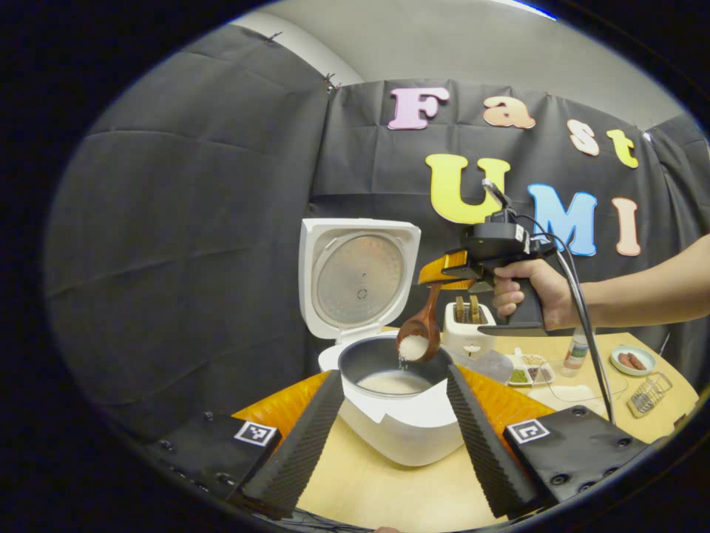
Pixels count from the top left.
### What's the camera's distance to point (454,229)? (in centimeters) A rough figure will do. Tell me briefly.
Point (454,229) has a depth from the camera of 87 cm.

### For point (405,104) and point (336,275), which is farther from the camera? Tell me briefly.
Between point (405,104) and point (336,275), the object deeper in the scene is point (405,104).

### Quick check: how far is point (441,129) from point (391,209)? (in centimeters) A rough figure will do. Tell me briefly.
The estimated distance from point (391,209) to point (441,129) is 51 cm.

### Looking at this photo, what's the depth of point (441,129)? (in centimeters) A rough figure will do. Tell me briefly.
The estimated depth of point (441,129) from the camera is 85 cm.

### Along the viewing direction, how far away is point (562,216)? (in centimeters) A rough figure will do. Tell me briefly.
Point (562,216) has a depth from the camera of 68 cm.

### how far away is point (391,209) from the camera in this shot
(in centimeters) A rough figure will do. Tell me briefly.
Point (391,209) lies at roughly 94 cm from the camera.

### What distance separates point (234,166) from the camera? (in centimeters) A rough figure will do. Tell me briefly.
Along the camera's viewing axis, point (234,166) is 68 cm out.

